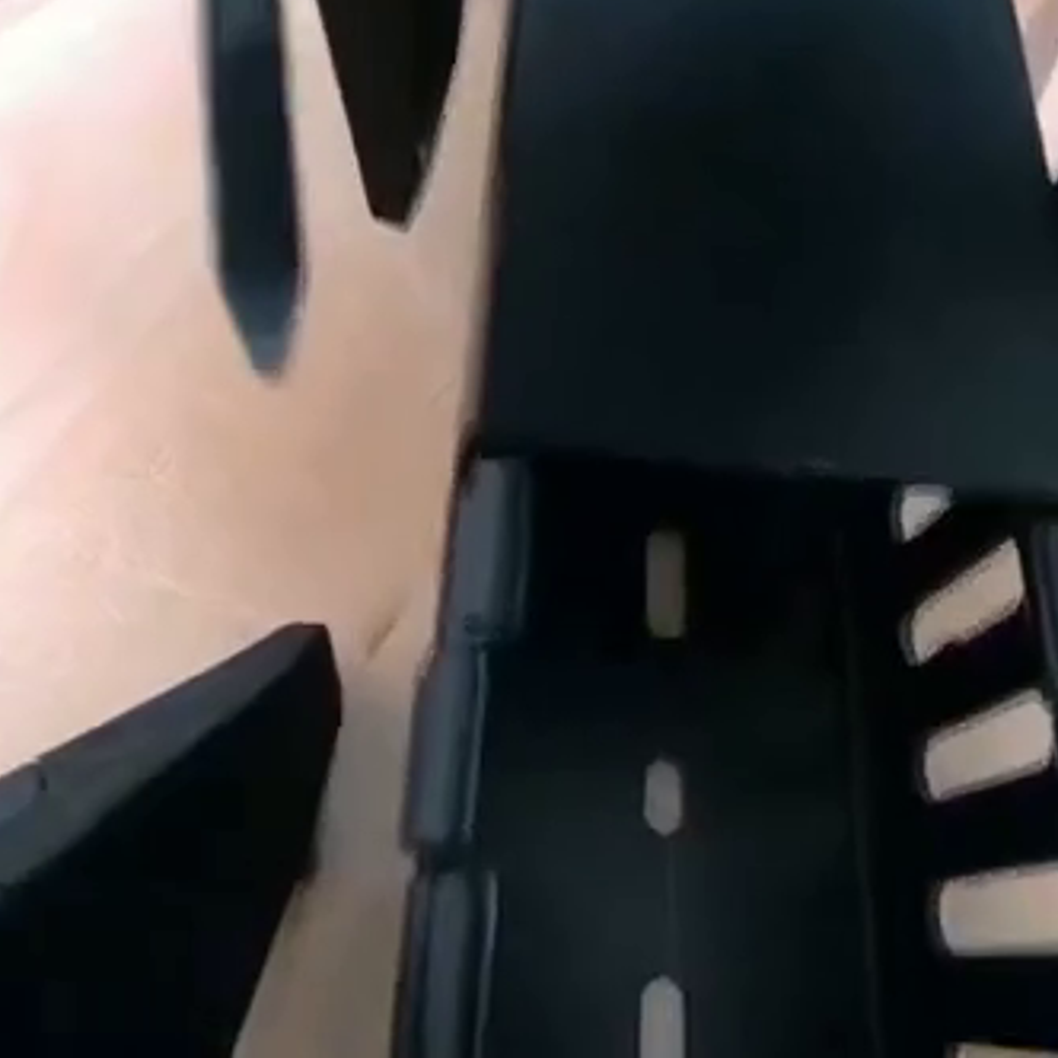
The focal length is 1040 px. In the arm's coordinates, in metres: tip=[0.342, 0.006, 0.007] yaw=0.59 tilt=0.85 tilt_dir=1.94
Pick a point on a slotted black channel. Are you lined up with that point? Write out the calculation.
Slotted black channel: pixel (753, 705)
Where the gripper would land, going straight down: (711, 675)
Gap right in the picture ≈ 0.004 m
Gap up in the picture ≈ -0.003 m
Picture right, in the arm's axes = (cos(yaw), sin(yaw)) = (cos(0.59), sin(0.59)) = (0.831, 0.556)
Picture up, in the arm's axes = (-sin(yaw), cos(yaw)) = (-0.556, 0.831)
Move = gap right × picture right + gap up × picture up = 0.004 × (0.831, 0.556) + (-0.003) × (-0.556, 0.831) = (0.005, 0.000) m
Goal = tip + move = (0.342, 0.006) + (0.005, 0.000) = (0.347, 0.006) m
Length of the move = √(0.005² + 0.000²) = 0.005 m
Lined up (within 0.02 m)? 0.005 < 0.02, so yes
